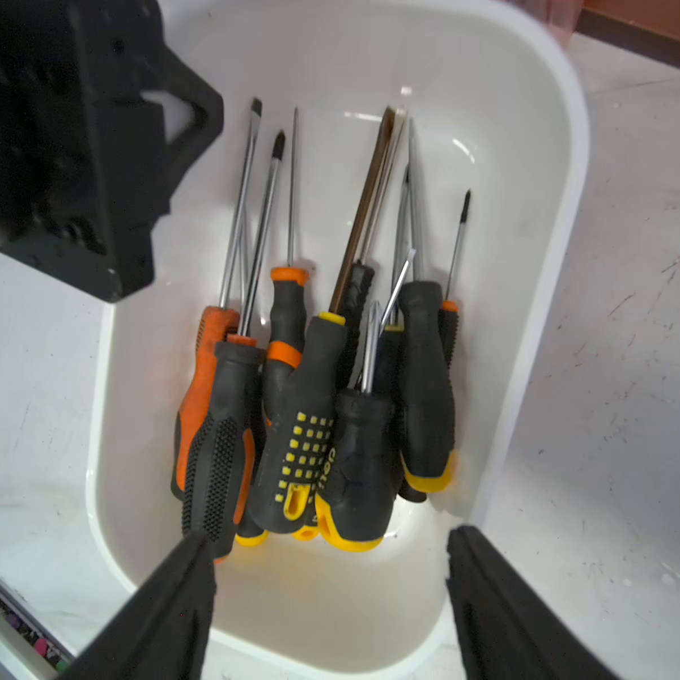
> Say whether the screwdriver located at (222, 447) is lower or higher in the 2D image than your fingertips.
In the 2D image, the screwdriver located at (222, 447) appears higher than the fingertips.
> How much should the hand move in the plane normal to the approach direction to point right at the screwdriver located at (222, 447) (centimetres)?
Move 5.1 cm left and 3.6 cm down.
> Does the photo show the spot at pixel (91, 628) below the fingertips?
Yes.
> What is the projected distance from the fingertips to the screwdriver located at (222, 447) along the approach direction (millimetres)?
That'd be 75 mm.
